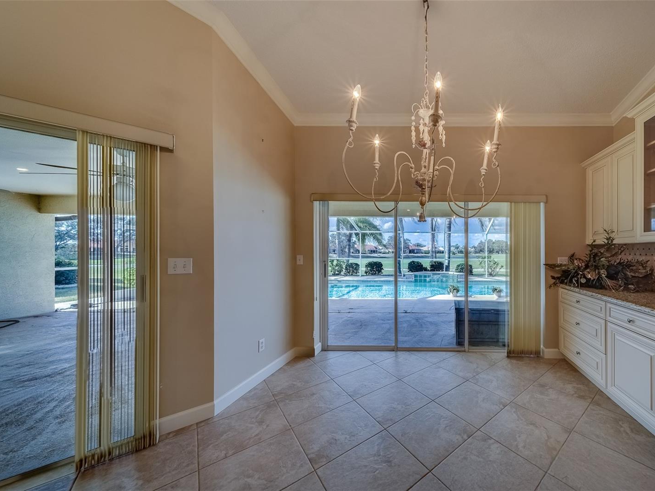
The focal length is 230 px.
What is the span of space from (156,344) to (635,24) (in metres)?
4.12

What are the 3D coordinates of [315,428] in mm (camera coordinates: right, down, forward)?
(-80, 1355, 1699)

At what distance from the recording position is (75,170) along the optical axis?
1522 millimetres

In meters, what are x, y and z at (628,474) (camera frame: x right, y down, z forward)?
(1.77, 1.34, 1.25)

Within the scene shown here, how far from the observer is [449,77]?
83.7 inches

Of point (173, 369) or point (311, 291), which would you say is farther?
point (311, 291)

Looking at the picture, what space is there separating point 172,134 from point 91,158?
48cm

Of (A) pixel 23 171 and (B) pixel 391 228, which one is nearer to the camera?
(A) pixel 23 171

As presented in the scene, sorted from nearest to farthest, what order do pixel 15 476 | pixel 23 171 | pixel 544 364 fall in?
pixel 15 476
pixel 23 171
pixel 544 364

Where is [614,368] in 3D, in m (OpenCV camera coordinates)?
(2.43, 1.04, 1.80)

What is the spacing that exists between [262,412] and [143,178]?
1.96 meters

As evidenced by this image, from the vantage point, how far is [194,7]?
5.58 feet

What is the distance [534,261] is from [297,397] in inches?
122

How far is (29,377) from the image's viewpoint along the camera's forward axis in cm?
223

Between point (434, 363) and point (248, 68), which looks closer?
point (248, 68)

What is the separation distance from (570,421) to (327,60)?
3.54 meters

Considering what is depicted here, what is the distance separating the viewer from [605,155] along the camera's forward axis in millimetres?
2244

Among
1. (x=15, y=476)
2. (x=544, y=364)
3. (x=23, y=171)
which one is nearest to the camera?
(x=15, y=476)

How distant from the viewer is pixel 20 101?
4.16 ft

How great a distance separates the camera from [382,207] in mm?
2962

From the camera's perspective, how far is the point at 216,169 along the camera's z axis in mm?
1856

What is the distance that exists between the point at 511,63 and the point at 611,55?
2.54 feet

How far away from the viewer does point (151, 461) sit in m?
1.48
